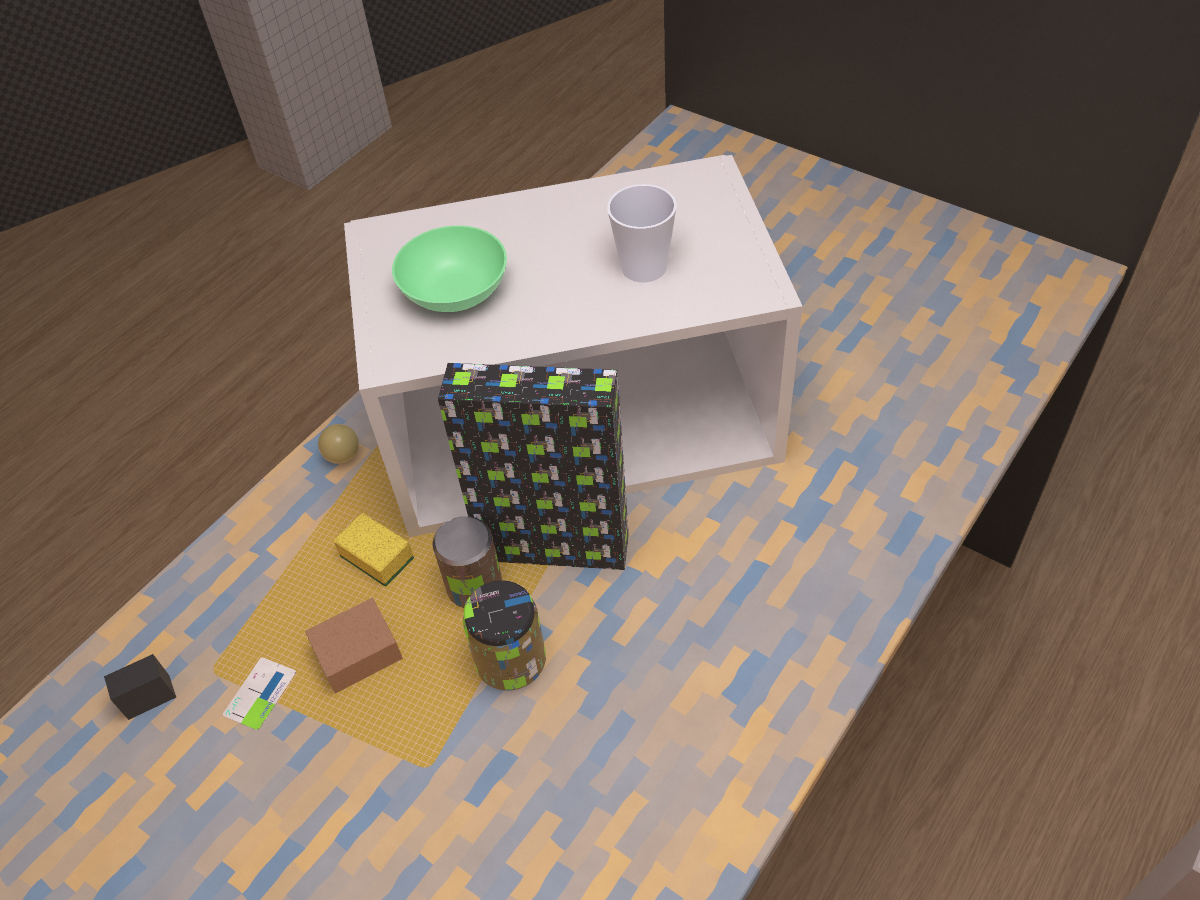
**Question:** hey which is further back, pixel column 70, row 634 or the ball located at column 338, row 443
**Answer:** Pixel column 70, row 634.

**Question:** camera to the box located at column 540, row 460 distance pls
Measure in meters.
**Answer:** About 1.30 m.

**Question:** Tell me how far into the scene the card located at column 259, row 693 sits, measured from the camera. Measure in meters.
**Answer:** About 1.38 m.

